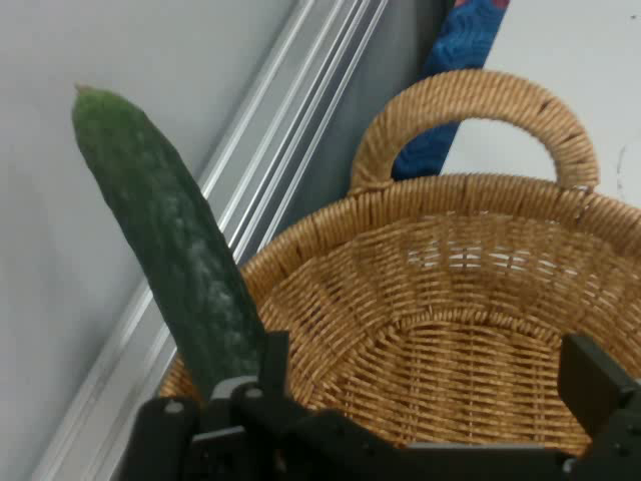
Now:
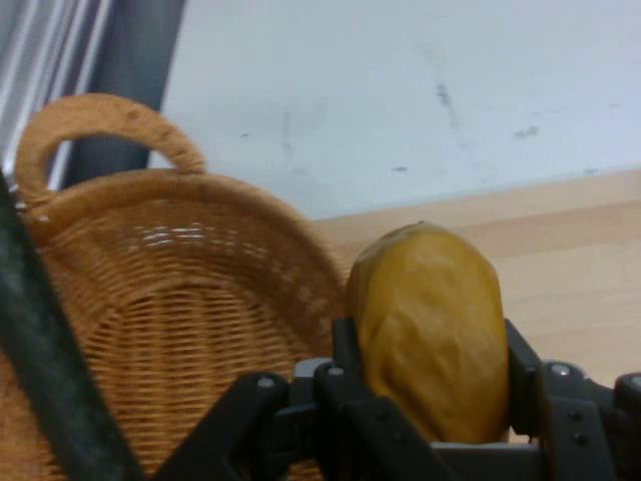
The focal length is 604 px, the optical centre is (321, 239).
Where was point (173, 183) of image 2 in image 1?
[547, 199]
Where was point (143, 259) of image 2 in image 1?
[440, 279]
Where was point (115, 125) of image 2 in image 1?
[524, 113]
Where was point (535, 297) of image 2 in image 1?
out of view
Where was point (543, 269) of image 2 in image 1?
out of view
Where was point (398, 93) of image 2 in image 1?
out of view
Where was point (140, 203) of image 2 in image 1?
[480, 214]
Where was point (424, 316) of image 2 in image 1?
out of view
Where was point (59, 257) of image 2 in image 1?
[361, 254]
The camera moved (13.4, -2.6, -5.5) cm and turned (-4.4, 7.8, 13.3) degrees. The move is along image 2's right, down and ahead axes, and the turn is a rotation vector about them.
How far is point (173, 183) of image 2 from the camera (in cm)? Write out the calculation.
Same point in image 1: (547, 199)
Lens distortion: small
With the camera's turn undone = (547, 199) rotated by (4.4, -7.8, -13.3) degrees = (440, 115)
Disparity in x = 440 - 173 = 267 px
Pixels from centre = 440 - 321 = 119 px
Depth = (focal length * move right - pixels from centre * move ahead) / disparity = (604 * 13.4 - 119 * (-5.5)) / 267 = (8093.6 - (-654.5)) / 267 = 8748.1 / 267 = 32.8 cm
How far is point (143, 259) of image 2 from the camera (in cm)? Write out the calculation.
Same point in image 1: (440, 279)
Lens distortion: small
With the camera's turn undone = (440, 279) rotated by (4.4, -7.8, -13.3) degrees = (357, 214)
Disparity in x = 357 - 143 = 214 px
Pixels from centre = 357 - 321 = 36 px
Depth = (focal length * move right - pixels from centre * move ahead) / disparity = (604 * 13.4 - 36 * (-5.5)) / 214 = (8093.6 - (-198)) / 214 = 8291.6 / 214 = 38.7 cm
